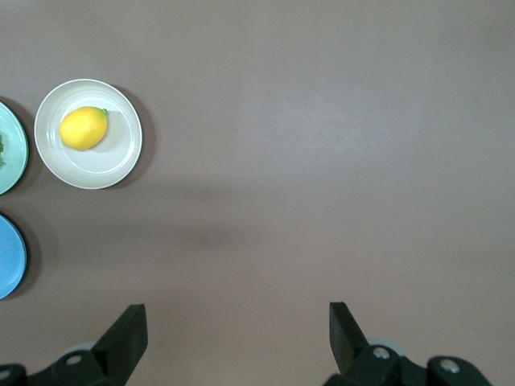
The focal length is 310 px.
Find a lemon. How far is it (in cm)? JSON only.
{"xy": [83, 128], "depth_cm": 53.6}
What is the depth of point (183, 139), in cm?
57.9
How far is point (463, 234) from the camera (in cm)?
59.1
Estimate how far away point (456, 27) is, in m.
0.538
